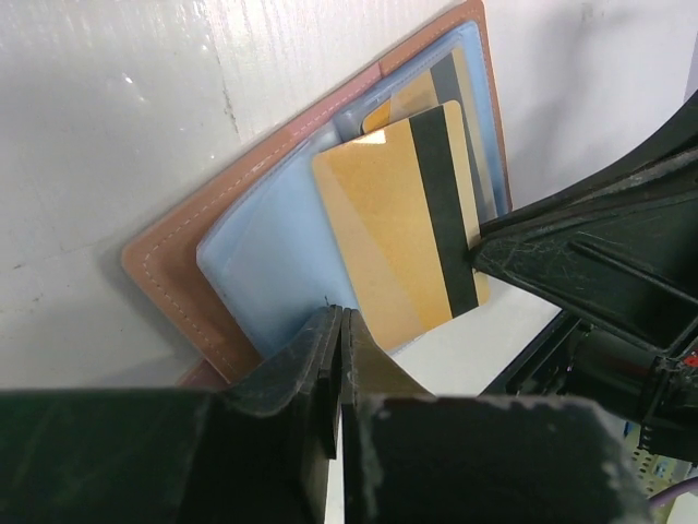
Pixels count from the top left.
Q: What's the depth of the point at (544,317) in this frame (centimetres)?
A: Roughly 31.1 centimetres.
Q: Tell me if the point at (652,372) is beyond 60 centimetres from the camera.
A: No
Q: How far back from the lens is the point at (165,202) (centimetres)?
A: Maybe 10.8 centimetres.
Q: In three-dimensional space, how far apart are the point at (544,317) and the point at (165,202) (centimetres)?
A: Best guess: 28.2 centimetres.
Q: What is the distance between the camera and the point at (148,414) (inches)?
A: About 1.3 inches from the camera.
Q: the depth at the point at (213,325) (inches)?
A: That's 4.8 inches.
